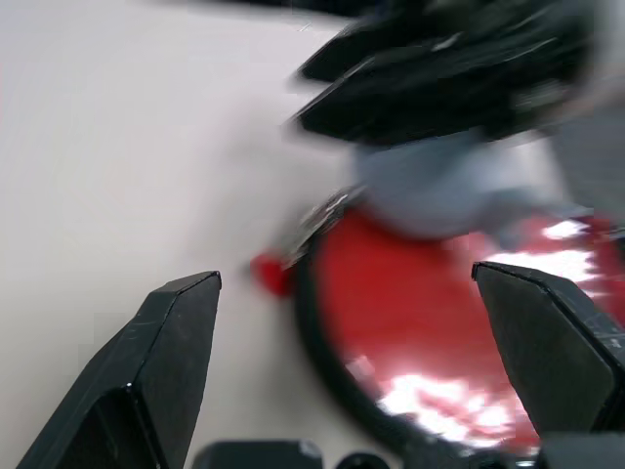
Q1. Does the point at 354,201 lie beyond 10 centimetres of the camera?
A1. Yes.

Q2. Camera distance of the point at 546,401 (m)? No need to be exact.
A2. 0.07 metres.

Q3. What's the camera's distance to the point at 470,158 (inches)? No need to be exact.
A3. 6 inches.

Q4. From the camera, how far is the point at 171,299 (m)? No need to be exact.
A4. 0.08 metres.

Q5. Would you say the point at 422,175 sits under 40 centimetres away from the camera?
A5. Yes.

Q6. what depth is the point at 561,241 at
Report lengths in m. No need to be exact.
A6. 0.22 metres.

